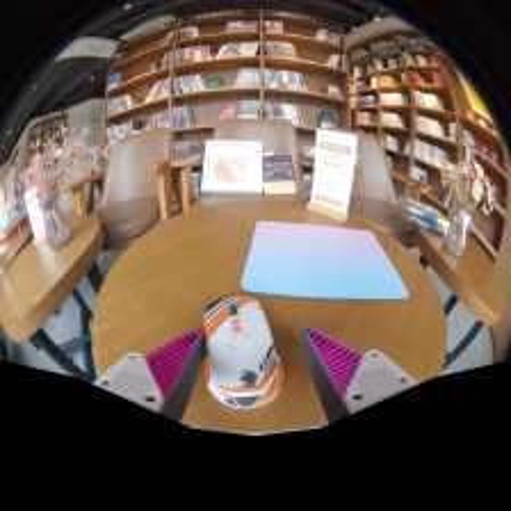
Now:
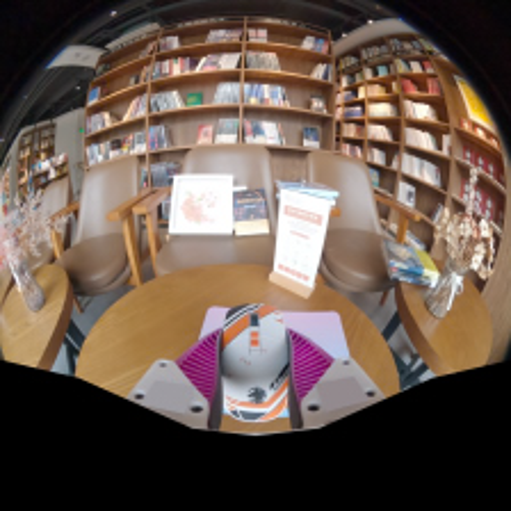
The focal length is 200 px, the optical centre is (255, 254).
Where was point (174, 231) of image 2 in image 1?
[206, 189]
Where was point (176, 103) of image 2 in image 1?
[199, 86]
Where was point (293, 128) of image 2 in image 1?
[310, 112]
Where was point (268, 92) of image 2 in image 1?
[286, 77]
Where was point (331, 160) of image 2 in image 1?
hidden
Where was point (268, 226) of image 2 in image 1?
[295, 187]
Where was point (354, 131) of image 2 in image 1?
[368, 119]
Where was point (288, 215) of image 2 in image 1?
[324, 149]
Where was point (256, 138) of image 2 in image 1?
[277, 118]
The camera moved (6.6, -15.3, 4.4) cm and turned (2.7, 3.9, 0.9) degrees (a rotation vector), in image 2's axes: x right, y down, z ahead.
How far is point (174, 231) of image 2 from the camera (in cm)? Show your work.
In image 1: (206, 189)
Lens distortion: too large to triangulate
Depth ≈ 82.6 cm
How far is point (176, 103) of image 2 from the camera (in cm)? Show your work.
In image 1: (199, 86)
Lens distortion: too large to triangulate
Depth ≈ 125.2 cm
